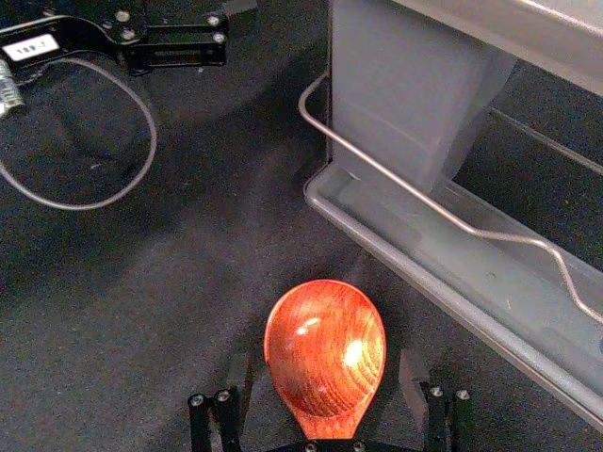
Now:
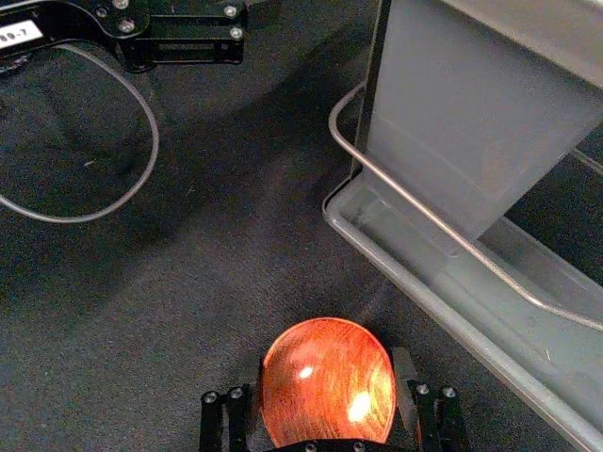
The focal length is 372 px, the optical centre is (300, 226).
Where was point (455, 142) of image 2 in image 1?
[395, 105]
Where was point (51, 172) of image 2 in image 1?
[60, 175]
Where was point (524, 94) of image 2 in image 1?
[432, 54]
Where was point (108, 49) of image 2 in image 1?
[112, 57]
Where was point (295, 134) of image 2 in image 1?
[277, 131]
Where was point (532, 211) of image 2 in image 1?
[491, 185]
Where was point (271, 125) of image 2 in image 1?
[256, 125]
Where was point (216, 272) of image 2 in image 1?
[210, 252]
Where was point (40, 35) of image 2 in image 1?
[57, 47]
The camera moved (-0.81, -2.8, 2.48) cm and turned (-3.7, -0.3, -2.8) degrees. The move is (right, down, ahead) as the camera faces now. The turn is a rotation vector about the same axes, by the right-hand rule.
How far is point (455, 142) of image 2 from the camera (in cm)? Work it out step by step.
Same point in image 1: (395, 105)
Lens distortion: small
Corrected for the turn = (395, 105) rotated by (3.7, 0.3, 2.8) degrees = (406, 83)
Shift in y = 83 − 142 = -59 px
Pixels from centre = 83 − 226 = -143 px
Depth = (focal length × move down − pixels from centre × move ahead) / shift = (372 × (-2.8) − (-143) × 2.48) / (-59) = (-1041.6 − (-354.64)) / (-59) = -686.96 / (-59) = 11.6 cm
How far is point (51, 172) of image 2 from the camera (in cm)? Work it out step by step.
Same point in image 1: (60, 175)
Lens distortion: small
Corrected for the turn = (60, 175) rotated by (3.7, 0.3, 2.8) degrees = (63, 139)
Shift in y = 139 − 172 = -33 px
Pixels from centre = 139 − 226 = -87 px
Depth = (focal length × move down − pixels from centre × move ahead) / shift = (372 × (-2.8) − (-87) × 2.48) / (-33) = (-1041.6 − (-215.76)) / (-33) = -825.84 / (-33) = 25.0 cm
